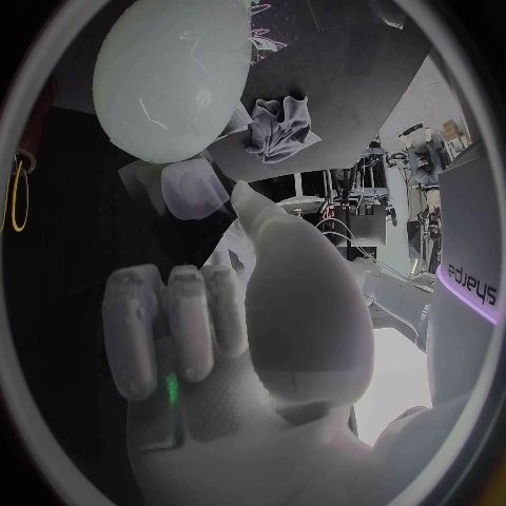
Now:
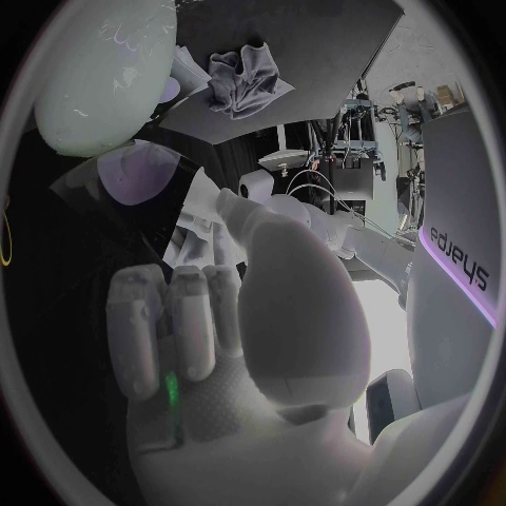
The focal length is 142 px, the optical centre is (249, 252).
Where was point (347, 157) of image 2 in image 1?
[360, 204]
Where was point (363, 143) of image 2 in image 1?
[375, 190]
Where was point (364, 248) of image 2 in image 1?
[383, 293]
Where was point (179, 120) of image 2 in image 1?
[215, 155]
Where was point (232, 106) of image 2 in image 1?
[265, 151]
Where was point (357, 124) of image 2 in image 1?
[370, 172]
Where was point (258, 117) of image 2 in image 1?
[285, 164]
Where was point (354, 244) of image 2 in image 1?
[374, 290]
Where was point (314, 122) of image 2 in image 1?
[333, 171]
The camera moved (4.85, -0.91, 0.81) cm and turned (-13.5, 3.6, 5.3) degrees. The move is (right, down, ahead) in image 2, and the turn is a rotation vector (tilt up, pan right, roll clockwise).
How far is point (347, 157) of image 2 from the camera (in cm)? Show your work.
Same point in image 1: (360, 204)
Lens distortion: too large to triangulate
Estimated depth ~ 106.1 cm
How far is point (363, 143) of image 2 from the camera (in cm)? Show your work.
Same point in image 1: (375, 190)
Lens distortion: too large to triangulate
Estimated depth ~ 87.6 cm
